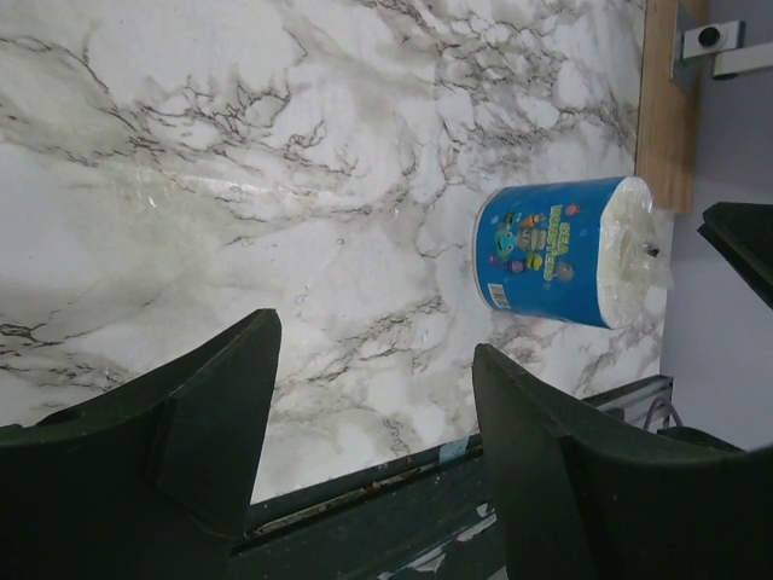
Operator: Before I pick it up, is the blue-printed paper towel roll at (564, 250) wider than 90 millimeters? True or false?
Robot: True
Operator: Where along the depth axis is the wooden board at (667, 109), counting from the camera? I need it in millimetres.
Robot: 654 millimeters
Operator: The blue-printed paper towel roll at (564, 250) — depth? I need it in millimetres.
Robot: 324 millimeters
Operator: camera to the barcode at (495, 289) distance pls
I need it in millimetres.
Robot: 376 millimeters
